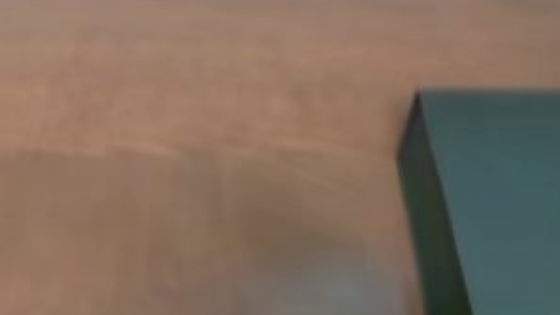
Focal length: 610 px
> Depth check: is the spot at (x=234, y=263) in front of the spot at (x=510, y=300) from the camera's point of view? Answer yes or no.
no
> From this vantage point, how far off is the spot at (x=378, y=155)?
51.2 centimetres.
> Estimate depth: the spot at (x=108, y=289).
Its depth is about 42.4 centimetres.
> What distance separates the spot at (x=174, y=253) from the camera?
Roughly 44.4 centimetres.
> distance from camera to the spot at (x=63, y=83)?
Estimated at 54.6 centimetres.
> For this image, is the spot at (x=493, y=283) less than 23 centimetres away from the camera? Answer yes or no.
no
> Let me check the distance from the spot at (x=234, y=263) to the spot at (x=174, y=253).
Close to 4.4 centimetres.
